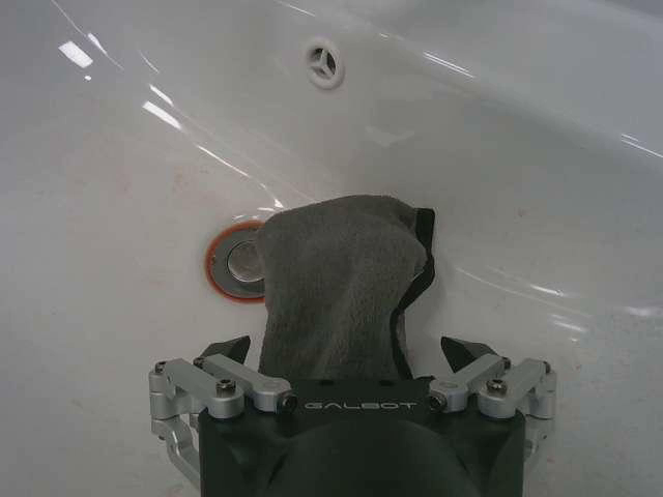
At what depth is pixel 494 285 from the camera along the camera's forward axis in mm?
235

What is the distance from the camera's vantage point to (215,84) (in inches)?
11.44

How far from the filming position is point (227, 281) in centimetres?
27.5

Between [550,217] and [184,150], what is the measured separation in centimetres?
25.9

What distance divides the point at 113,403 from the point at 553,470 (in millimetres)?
232

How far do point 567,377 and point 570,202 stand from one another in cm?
8.7

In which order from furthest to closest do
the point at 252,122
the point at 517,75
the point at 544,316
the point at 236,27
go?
the point at 252,122, the point at 236,27, the point at 544,316, the point at 517,75

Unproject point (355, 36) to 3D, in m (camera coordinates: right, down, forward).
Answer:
(0.016, -0.117, 0.216)

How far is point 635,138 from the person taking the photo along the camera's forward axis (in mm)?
172

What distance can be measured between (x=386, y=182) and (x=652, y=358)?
0.16 m

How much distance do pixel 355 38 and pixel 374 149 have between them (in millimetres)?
62

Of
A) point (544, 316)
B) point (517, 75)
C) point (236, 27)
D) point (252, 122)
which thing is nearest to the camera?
point (517, 75)

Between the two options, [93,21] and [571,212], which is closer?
[571,212]

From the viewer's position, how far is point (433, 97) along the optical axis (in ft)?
0.68

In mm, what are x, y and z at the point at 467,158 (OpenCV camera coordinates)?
(76, -50, 215)

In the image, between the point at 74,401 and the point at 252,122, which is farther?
the point at 252,122

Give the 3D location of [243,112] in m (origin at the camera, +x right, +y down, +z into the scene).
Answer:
(-0.059, -0.101, 0.289)

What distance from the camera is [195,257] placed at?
28.4 centimetres

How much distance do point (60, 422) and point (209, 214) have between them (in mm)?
158

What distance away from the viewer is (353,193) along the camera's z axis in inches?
10.77

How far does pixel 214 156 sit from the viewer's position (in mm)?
310

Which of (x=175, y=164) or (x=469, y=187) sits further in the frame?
(x=175, y=164)

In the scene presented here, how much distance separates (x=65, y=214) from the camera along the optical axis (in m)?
0.30
